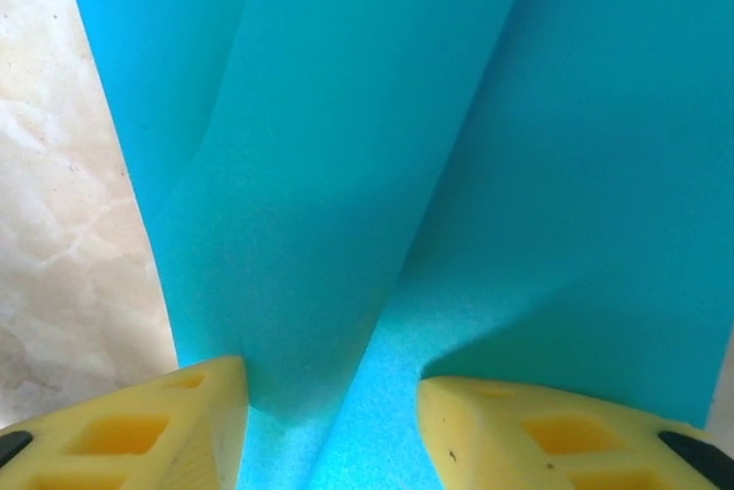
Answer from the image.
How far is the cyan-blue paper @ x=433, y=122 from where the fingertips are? The cyan-blue paper @ x=433, y=122 is 56 mm away.
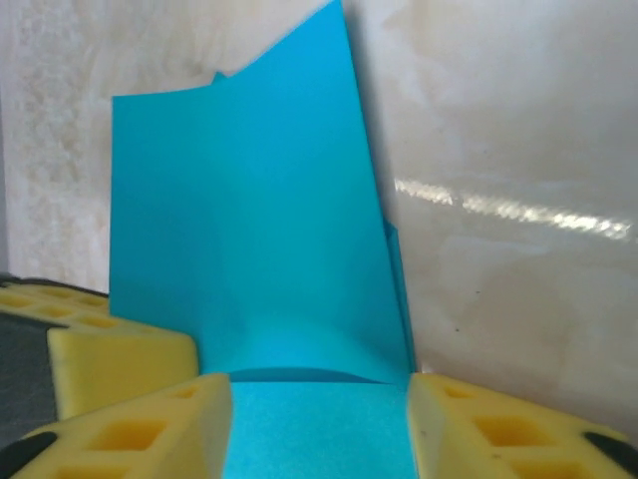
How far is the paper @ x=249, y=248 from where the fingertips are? The paper @ x=249, y=248 is 51 mm away.
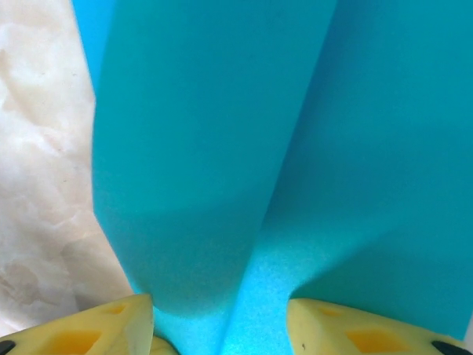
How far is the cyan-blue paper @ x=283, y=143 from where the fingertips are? The cyan-blue paper @ x=283, y=143 is 54 mm away.
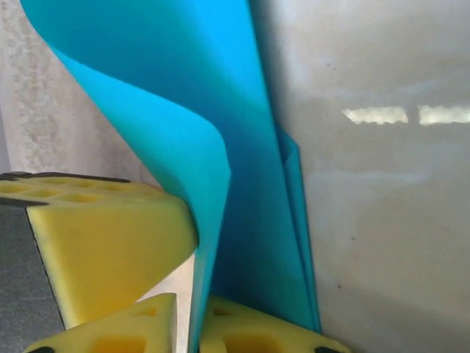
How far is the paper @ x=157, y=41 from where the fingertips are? The paper @ x=157, y=41 is 72 mm away.
